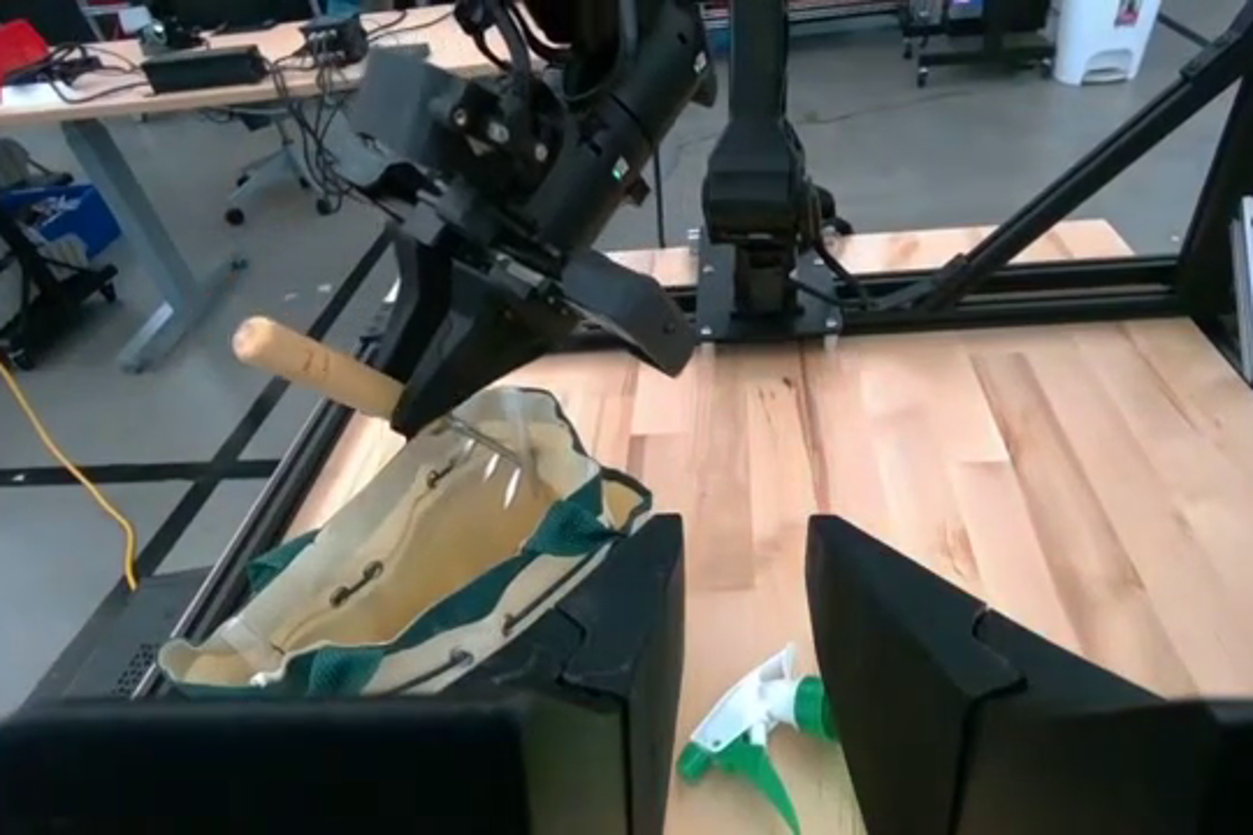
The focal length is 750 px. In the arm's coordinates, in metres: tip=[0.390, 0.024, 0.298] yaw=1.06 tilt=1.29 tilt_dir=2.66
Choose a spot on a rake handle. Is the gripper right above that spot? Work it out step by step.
Rake handle: at (314, 367)
Spot straight below the gripper: below the picture
Gap right in the picture ≈ -0.146 m
Gap up in the picture ≈ 0.145 m
Picture right, in the arm's axes = (cos(yaw), sin(yaw)) = (cos(1.06), sin(1.06)) = (0.489, 0.872)
Picture up, in the arm's axes = (-sin(yaw), cos(yaw)) = (-0.872, 0.489)
Move = gap right × picture right + gap up × picture up = -0.146 × (0.489, 0.872) + 0.145 × (-0.872, 0.489) = (-0.198, -0.056) m
Target = tip + move = (0.390, 0.024) + (-0.198, -0.056) = (0.192, -0.032) m
Length of the move = √((-0.198)² + (-0.056)²) = 0.206 m
Lined up (within 0.02 m)? 0.206 ≥ 0.02, so no
